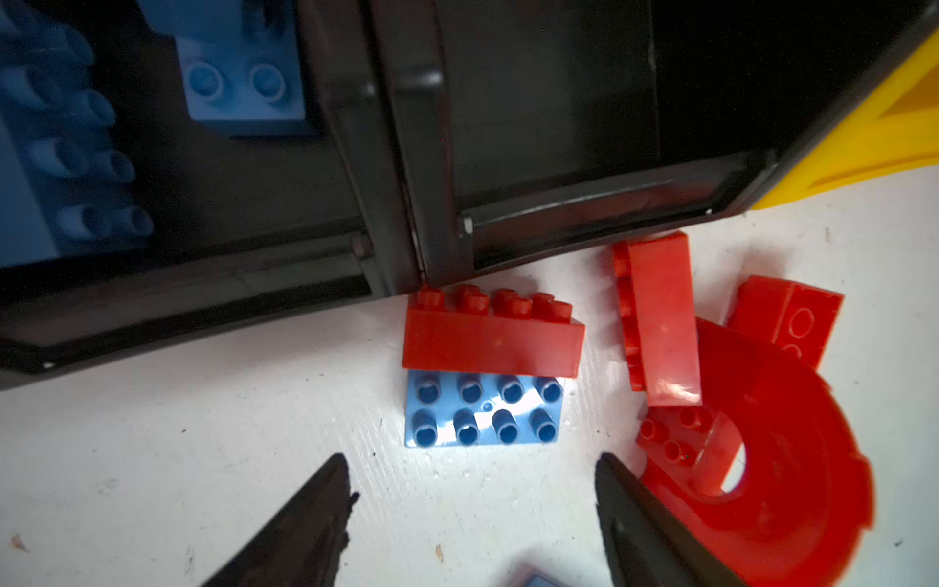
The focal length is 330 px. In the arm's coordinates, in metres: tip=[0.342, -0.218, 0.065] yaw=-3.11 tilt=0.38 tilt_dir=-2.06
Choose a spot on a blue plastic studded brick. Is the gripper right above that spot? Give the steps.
Blue plastic studded brick: at (464, 408)
Spot straight below the gripper: (454, 417)
Error right in the image ≈ 0.004 m
Error up in the image ≈ 0.002 m
Image right, in the arm's axes = (cos(yaw), sin(yaw)) = (cos(-3.11), sin(-3.11)) = (-1.000, -0.032)
Image up, in the arm's axes = (-sin(yaw), cos(yaw)) = (0.032, -1.000)
Move = error right × image right + error up × image up = 0.004 × (-1.000, -0.032) + 0.002 × (0.032, -1.000) = (-0.004, -0.002) m
New position = tip + move = (0.342, -0.218) + (-0.004, -0.002) = (0.338, -0.220) m
Length of the move = √((-0.004)² + (-0.002)²) = 0.004 m
Lined up (within 0.02 m)? 0.004 < 0.02, so yes
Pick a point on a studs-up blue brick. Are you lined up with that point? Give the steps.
Studs-up blue brick: at (236, 41)
Spot straight below the gripper: (454, 417)
Error right in the image ≈ -0.061 m
Error up in the image ≈ 0.115 m
Image right, in the arm's axes = (cos(yaw), sin(yaw)) = (cos(-3.11), sin(-3.11)) = (-1.000, -0.032)
Image up, in the arm's axes = (-sin(yaw), cos(yaw)) = (0.032, -1.000)
Move = error right × image right + error up × image up = -0.061 × (-1.000, -0.032) + 0.115 × (0.032, -1.000) = (0.065, -0.113) m
New position = tip + move = (0.342, -0.218) + (0.065, -0.113) = (0.407, -0.331) m
Length of the move = √(0.065² + (-0.113)²) = 0.130 m
Lined up (within 0.02 m)? 0.130 ≥ 0.02, so no
